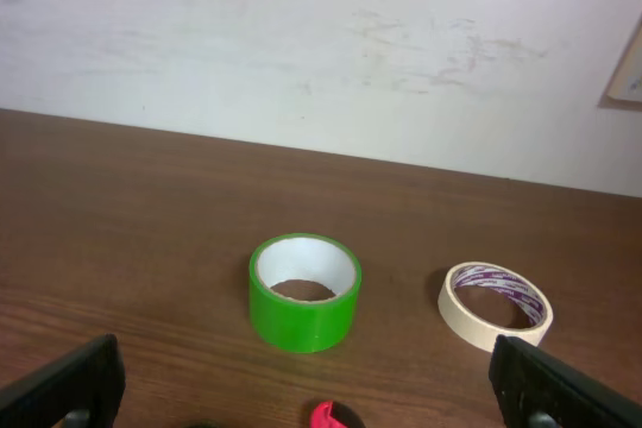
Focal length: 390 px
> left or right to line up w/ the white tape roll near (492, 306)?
right
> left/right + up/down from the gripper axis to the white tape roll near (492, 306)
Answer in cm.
Right 16.9cm, then down 15.8cm.
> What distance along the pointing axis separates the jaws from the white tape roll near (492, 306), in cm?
Approx. 22.1cm.
